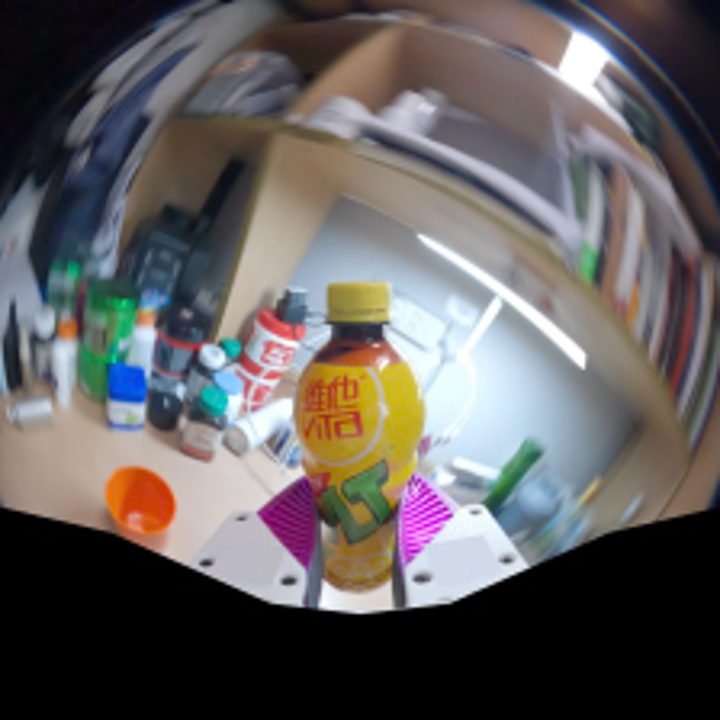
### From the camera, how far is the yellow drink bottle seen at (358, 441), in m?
The range from the camera to the yellow drink bottle seen at (358, 441) is 0.087 m.

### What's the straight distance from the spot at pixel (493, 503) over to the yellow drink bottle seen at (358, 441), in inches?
The Euclidean distance from the spot at pixel (493, 503) to the yellow drink bottle seen at (358, 441) measures 20.9 in.

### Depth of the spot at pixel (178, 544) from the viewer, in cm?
From the viewpoint of this photo, the spot at pixel (178, 544) is 20.6 cm away.

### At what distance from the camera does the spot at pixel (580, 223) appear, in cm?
The spot at pixel (580, 223) is at a depth of 24.4 cm.

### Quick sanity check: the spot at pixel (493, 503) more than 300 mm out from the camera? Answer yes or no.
yes

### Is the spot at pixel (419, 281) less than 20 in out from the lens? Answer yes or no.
no

